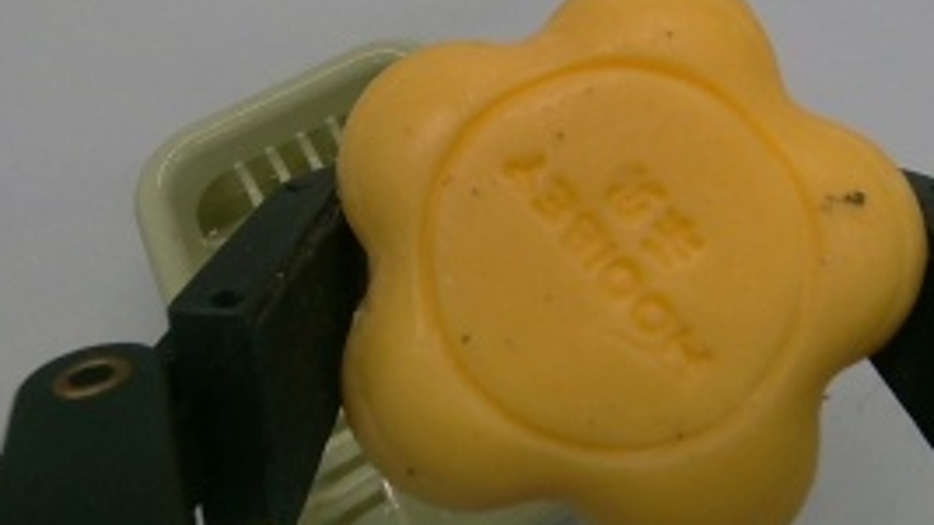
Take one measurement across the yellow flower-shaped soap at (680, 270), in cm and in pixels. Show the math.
True span: about 5.7 cm
Edge pixels: (340, 176), (893, 330)
Span in the image = sqrt((893 - 340)^2 + (330 - 176)^2) = 574 px
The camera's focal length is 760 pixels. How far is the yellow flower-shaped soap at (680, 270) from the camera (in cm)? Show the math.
Distance from the camera = focal length * true span / span in the image = 760 * 5.7 / 574 = 7.5 cm
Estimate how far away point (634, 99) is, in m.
0.071
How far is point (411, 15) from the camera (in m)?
0.245
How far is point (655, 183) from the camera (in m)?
0.070
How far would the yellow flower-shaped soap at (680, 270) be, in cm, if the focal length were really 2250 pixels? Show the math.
Distance from the camera = focal length * true span / span in the image = 2250 * 5.7 / 574 = 22.3 cm
